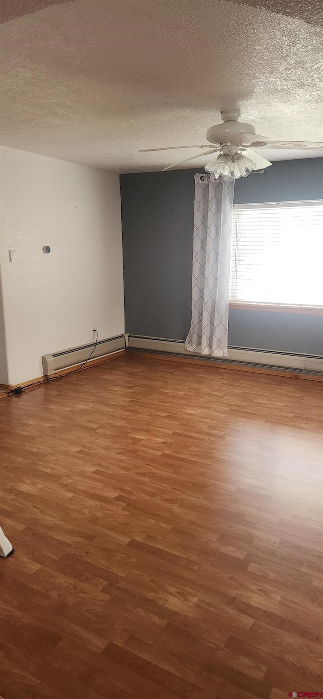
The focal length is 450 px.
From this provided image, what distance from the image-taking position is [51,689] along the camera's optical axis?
5.05 feet

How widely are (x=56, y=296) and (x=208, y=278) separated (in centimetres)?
182

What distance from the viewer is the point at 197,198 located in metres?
5.42

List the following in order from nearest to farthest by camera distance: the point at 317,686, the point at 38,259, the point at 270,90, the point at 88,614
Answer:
1. the point at 317,686
2. the point at 88,614
3. the point at 270,90
4. the point at 38,259

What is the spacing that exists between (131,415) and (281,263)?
2.53 metres

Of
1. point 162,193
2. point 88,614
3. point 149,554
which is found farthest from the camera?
point 162,193

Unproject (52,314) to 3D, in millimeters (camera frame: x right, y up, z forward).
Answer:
(-1232, 392, 5137)

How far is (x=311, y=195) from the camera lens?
486cm

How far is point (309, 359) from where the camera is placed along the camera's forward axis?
512 cm

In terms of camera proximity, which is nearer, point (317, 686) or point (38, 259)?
point (317, 686)

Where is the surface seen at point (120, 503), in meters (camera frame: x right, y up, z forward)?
(-0.24, -0.90, 2.67)

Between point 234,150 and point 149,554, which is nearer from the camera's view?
point 149,554

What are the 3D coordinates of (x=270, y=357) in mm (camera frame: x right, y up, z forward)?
(1283, -92, 5352)

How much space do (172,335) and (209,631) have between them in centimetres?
452

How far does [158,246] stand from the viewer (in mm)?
5988

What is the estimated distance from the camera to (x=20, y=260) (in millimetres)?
4605

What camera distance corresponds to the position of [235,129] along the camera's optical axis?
302 centimetres

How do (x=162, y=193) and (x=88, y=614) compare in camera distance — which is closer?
(x=88, y=614)

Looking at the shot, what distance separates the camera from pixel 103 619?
1.82m

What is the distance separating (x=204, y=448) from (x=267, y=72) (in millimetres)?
2427

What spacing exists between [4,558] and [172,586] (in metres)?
0.84

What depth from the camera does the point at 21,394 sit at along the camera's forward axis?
15.2ft

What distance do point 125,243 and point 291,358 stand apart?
2739 mm
